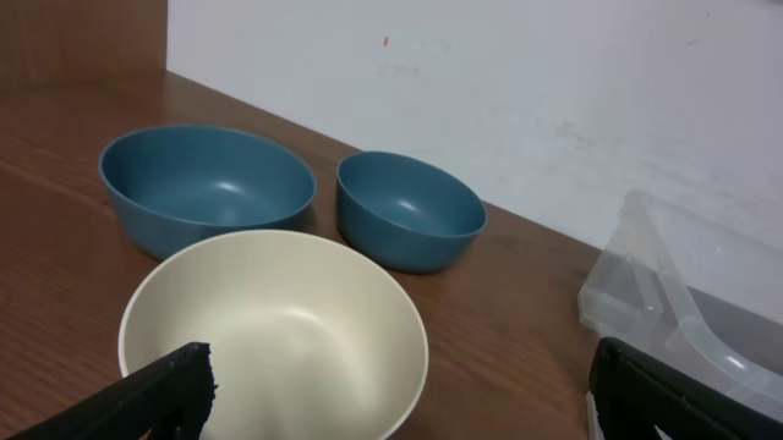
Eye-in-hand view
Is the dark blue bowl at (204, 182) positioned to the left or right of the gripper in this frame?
left
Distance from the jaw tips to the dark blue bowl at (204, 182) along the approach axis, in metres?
0.307 m
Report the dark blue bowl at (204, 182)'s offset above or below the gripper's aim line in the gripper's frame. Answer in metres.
down 0.070 m
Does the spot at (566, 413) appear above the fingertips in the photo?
no
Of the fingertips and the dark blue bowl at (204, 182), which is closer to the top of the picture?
the dark blue bowl at (204, 182)
